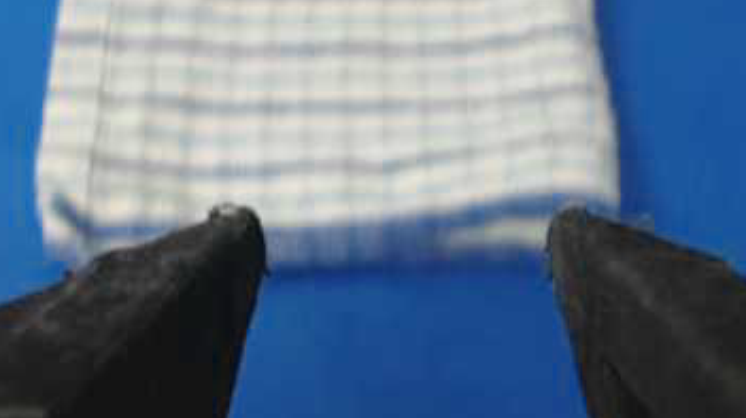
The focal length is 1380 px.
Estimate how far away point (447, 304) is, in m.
0.412
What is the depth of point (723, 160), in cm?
44.6
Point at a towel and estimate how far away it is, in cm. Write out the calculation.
Location: (390, 94)
Edge pixels: (46, 100), (607, 92)
Span in pixels = sqrt((607 - 46)^2 + (100 - 92)^2) = 561 px
Physical span ≈ 18.1 cm
Distance = focal length * physical span / span in pixels = 1380 * 18.1 / 561 = 44.5 cm
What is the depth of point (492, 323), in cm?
40.7
